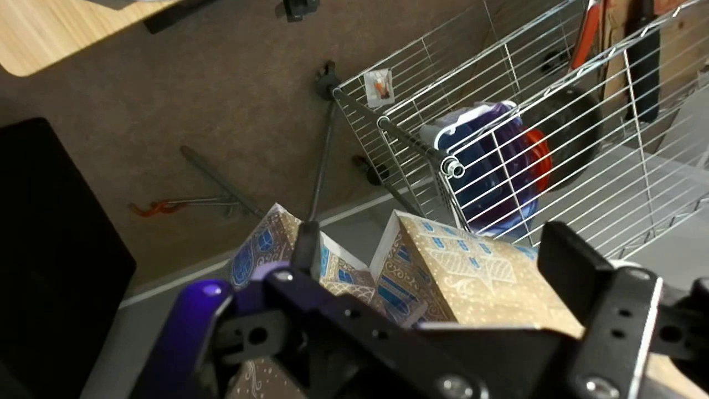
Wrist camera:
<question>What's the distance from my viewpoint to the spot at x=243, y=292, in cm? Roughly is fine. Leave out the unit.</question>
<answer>12</answer>
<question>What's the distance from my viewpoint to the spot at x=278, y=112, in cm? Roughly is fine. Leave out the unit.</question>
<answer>148</answer>
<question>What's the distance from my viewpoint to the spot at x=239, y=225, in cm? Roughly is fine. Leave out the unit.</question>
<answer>162</answer>
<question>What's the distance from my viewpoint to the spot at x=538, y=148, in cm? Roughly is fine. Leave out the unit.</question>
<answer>87</answer>
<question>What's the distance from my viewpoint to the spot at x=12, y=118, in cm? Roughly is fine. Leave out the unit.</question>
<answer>128</answer>
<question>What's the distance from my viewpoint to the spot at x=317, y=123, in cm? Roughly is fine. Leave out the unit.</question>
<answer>154</answer>
